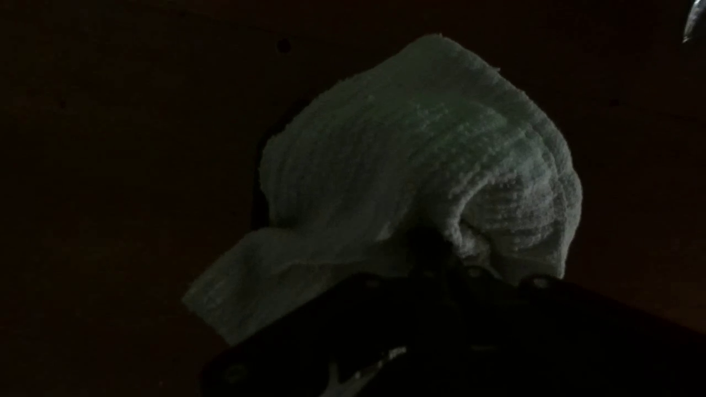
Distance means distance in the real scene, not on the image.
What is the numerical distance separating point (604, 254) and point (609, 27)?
0.18m

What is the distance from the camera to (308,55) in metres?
0.28

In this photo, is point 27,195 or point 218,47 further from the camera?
point 27,195

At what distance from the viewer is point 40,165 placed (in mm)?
314

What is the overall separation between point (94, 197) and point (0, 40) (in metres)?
0.12

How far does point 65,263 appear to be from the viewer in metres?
0.35

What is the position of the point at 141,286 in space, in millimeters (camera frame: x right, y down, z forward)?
(-188, 76, 356)

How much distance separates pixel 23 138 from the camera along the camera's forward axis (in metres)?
0.31

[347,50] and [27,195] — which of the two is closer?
[347,50]

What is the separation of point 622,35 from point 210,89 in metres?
0.28

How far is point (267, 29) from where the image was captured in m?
0.27

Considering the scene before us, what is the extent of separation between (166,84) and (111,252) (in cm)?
15.6

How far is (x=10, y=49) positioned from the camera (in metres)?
0.28

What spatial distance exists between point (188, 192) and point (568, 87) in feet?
0.96

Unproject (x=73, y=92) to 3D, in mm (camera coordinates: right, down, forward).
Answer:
(-203, -78, 292)

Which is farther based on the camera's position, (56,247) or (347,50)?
(56,247)

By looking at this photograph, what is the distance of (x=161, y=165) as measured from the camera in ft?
1.02

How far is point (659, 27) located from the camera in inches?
10.48

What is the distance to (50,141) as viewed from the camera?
0.31m

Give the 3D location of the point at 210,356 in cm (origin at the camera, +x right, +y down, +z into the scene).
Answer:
(-13.8, 14.9, 38.7)

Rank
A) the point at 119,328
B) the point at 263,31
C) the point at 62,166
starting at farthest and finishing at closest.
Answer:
the point at 119,328
the point at 62,166
the point at 263,31

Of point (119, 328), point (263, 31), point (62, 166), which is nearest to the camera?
point (263, 31)

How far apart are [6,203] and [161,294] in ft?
0.46
